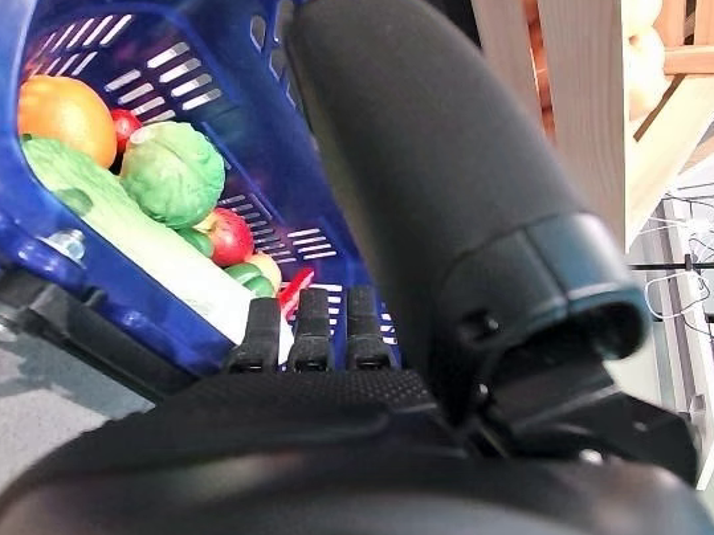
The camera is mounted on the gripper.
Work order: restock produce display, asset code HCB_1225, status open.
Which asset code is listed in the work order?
HCB_1225
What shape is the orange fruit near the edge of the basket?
It is round, like a ball.
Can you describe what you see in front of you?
I see a blue plastic basket with slotted sides, holding fruit and vegetables in orange, red and green. My black gripper fills much of the foreground, and there are pale wooden slats with more round produce behind them on the right.
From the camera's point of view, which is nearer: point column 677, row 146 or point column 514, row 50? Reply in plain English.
Comparing point column 677, row 146 with point column 514, row 50, the nearer to the camera is point column 514, row 50.
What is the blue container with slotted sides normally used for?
It is normally used for carrying items such as groceries while shopping.
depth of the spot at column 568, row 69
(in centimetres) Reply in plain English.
The spot at column 568, row 69 lies at roughly 33.4 cm from the camera.
